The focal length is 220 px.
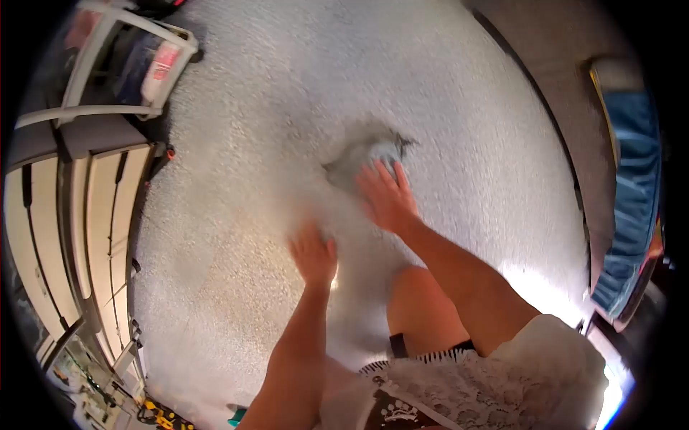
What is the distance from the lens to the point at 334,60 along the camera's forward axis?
419mm

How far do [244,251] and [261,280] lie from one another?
0.099 m

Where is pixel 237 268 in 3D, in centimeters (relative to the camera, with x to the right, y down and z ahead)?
(-29.1, 15.7, 56.2)

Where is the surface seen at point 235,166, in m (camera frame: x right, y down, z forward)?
(-0.254, -0.113, 0.482)

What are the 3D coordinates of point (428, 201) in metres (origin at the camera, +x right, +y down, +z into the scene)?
(0.216, -0.029, 0.518)

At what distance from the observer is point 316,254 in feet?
1.659

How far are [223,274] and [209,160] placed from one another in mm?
331

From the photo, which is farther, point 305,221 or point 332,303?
point 332,303

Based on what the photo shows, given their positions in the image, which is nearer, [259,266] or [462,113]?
[462,113]

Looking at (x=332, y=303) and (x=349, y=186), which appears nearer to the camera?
(x=349, y=186)

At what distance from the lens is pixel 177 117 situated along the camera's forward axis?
43.0 cm

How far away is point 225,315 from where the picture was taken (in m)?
0.618

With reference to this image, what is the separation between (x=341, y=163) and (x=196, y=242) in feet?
1.539

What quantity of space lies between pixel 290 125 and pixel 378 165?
0.712ft

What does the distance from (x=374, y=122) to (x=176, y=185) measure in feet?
1.807

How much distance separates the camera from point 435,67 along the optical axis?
0.421 m

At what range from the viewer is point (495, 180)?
1.685ft

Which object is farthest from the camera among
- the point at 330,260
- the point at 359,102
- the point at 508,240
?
the point at 508,240

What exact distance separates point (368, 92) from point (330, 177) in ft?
0.704

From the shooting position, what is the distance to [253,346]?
66.9 cm

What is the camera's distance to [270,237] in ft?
1.766

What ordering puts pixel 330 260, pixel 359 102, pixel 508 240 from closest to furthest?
pixel 359 102, pixel 330 260, pixel 508 240

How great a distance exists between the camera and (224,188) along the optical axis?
497 mm
